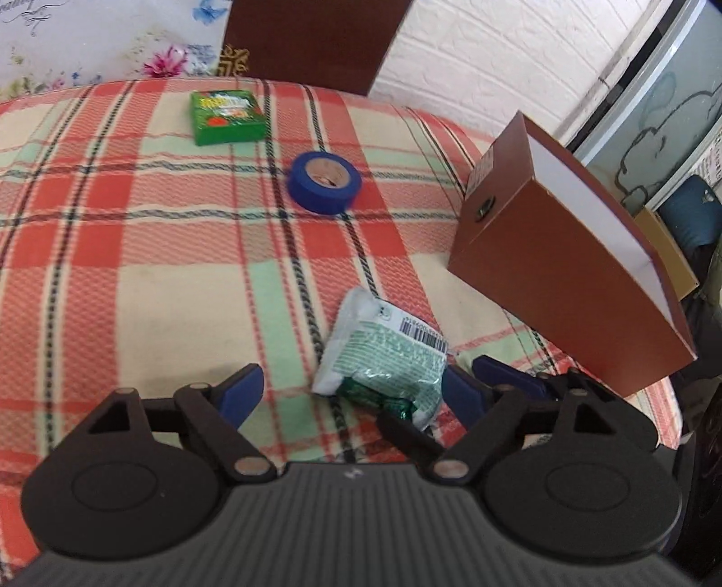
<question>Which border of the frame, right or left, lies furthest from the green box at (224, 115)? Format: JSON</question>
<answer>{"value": "right"}</answer>
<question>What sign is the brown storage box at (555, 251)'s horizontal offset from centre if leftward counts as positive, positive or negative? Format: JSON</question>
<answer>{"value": "negative"}</answer>
